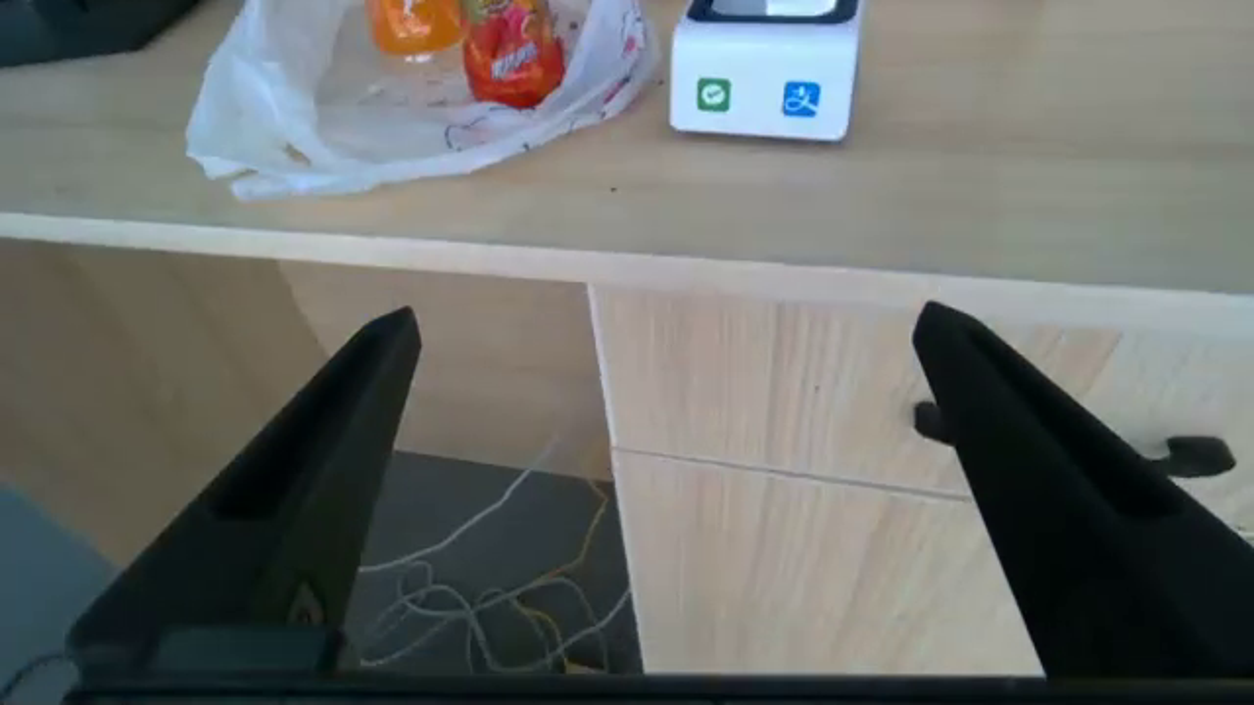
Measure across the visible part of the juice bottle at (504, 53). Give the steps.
Actual size: about 5.8 cm
Edges: (463, 53), (561, 53)
Size in pixels = 561 - 463 = 98 px
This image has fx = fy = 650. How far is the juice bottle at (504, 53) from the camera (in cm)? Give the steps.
Distance from the camera = focal length * actual size / size in pixels = 650 * 5.8 / 98 = 38.5 cm
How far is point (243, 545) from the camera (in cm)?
7.0
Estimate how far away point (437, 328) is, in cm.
100.2
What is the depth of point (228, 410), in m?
1.01
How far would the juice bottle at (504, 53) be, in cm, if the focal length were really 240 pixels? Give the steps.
Distance from the camera = focal length * actual size / size in pixels = 240 * 5.8 / 98 = 14.2 cm
